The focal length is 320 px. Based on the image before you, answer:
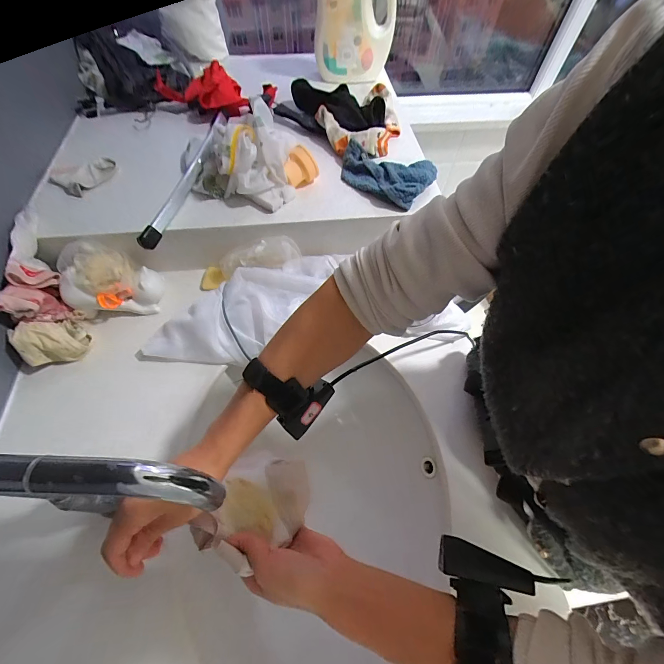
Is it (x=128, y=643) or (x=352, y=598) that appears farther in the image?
(x=128, y=643)

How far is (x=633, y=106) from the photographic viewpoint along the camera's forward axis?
153 millimetres

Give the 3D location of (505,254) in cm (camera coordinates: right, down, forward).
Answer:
(11.3, -5.0, 21.4)

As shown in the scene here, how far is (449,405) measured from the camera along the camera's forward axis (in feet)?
1.609

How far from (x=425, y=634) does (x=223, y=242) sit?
55.5cm

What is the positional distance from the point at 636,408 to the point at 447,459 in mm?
314

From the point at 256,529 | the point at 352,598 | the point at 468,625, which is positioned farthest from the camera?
the point at 256,529

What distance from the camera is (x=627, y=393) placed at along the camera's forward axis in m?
0.187

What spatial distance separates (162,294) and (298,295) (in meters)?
0.233

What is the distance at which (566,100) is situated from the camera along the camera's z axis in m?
0.180

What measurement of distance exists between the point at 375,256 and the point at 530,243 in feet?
0.385

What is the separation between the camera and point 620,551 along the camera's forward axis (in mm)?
222

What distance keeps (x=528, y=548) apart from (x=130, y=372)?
0.595 m

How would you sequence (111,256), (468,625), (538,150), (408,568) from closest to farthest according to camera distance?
(538,150) < (468,625) < (408,568) < (111,256)

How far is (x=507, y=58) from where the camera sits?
1913 mm

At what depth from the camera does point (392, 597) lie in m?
0.266

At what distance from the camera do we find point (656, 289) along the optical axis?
0.543ft

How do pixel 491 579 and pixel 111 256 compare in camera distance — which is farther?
pixel 111 256

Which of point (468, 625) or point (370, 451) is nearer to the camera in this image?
point (468, 625)

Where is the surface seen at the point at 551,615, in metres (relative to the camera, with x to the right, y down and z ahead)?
(0.161, 0.208, 0.237)

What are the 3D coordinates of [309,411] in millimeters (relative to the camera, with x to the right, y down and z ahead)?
(-25, 87, 355)

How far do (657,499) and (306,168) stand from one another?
58.8 cm

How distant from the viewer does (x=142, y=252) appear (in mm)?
543
